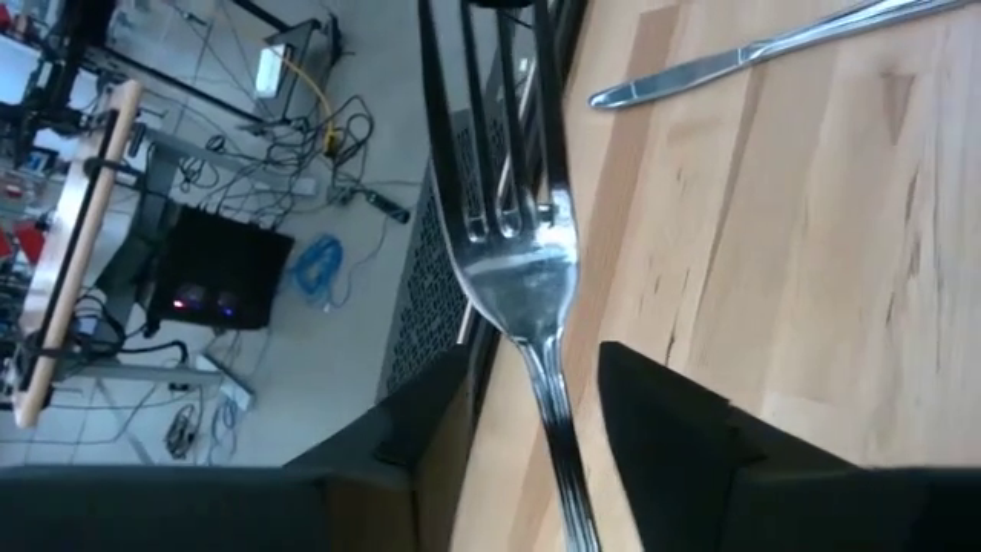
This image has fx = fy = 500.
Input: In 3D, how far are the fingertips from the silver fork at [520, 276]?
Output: Around 21 mm.
